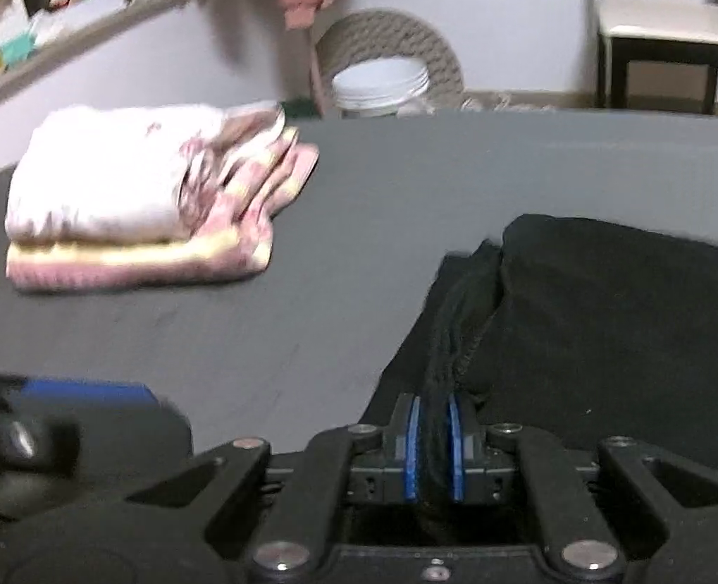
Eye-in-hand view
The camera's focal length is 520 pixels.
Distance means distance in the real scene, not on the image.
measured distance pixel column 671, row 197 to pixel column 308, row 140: 0.322 meters.
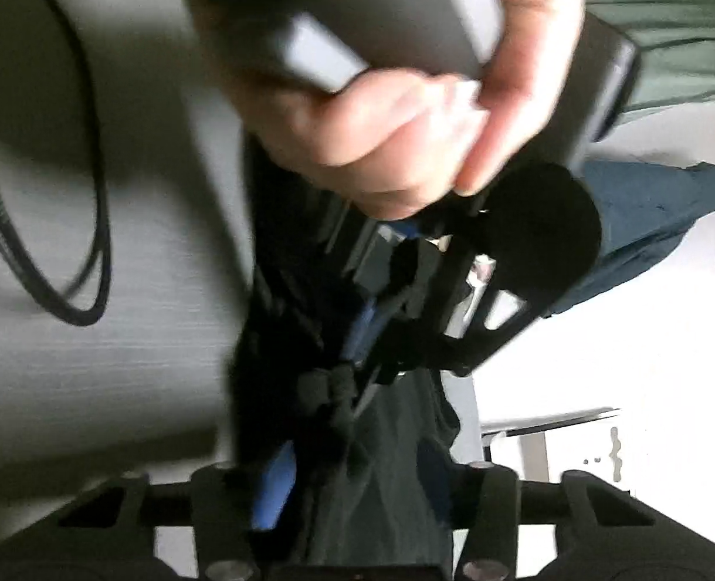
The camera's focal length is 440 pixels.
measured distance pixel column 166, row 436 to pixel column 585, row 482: 0.132 meters.
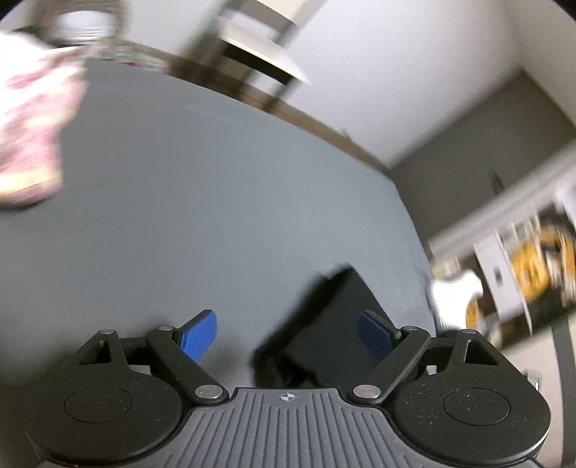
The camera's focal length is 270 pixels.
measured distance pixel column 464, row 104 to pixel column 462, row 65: 0.457 meters.
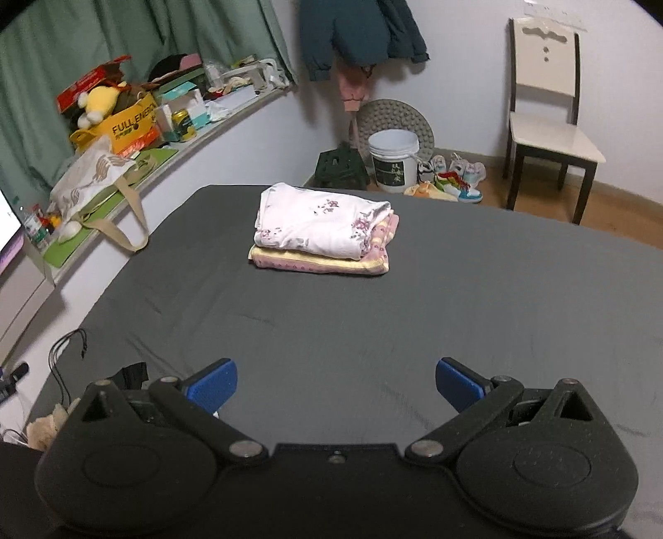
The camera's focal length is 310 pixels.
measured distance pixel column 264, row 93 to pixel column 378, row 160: 0.608 meters.
